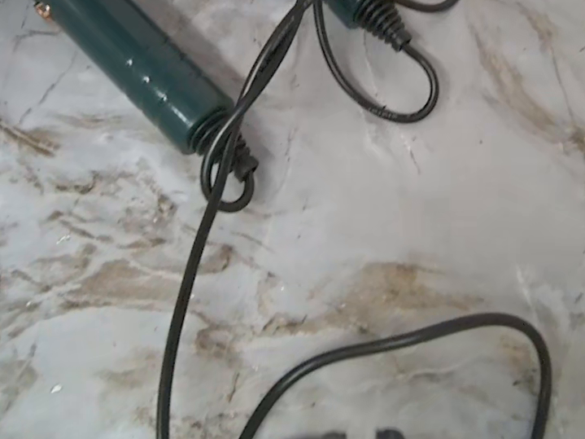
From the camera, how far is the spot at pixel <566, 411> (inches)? Around 9.2 in.
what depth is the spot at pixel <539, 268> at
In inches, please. 9.9 in from the camera.
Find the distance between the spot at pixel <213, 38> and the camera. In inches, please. I'd say 11.6 in.
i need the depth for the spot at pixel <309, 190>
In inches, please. It's roughly 10.5 in from the lens.
